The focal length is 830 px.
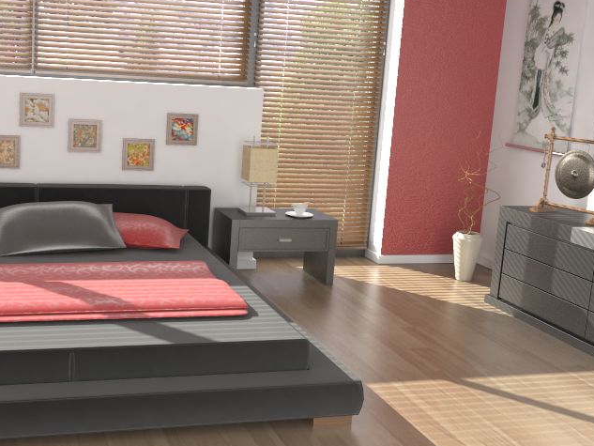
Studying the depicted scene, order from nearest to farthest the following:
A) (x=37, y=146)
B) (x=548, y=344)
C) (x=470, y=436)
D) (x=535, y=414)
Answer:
(x=470, y=436) → (x=535, y=414) → (x=548, y=344) → (x=37, y=146)

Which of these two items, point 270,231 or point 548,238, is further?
point 270,231

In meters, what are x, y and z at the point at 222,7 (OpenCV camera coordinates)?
(-0.50, -1.44, 5.54)

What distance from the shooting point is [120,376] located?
303 centimetres

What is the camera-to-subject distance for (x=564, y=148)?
5432mm

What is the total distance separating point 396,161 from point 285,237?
1.21 metres

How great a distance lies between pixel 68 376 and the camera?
2.96m

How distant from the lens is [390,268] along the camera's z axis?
5.96m

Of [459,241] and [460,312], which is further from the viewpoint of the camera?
[459,241]

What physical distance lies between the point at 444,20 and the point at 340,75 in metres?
0.81

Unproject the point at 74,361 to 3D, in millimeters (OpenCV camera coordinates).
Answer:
(-803, 502, 2956)

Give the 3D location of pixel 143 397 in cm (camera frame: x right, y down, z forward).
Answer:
(-54, 62, 292)

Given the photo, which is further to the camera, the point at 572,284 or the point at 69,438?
the point at 572,284

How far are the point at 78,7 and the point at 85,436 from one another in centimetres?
311

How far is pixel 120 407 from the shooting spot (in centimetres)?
289

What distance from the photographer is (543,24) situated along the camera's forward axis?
5621 mm

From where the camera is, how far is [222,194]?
5448 millimetres

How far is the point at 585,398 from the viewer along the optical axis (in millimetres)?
3783

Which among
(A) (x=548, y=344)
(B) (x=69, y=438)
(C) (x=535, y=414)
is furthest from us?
(A) (x=548, y=344)

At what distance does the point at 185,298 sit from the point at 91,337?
54 centimetres

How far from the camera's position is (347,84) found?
5898mm

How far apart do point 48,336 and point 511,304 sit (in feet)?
9.74

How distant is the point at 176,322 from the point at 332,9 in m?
3.15
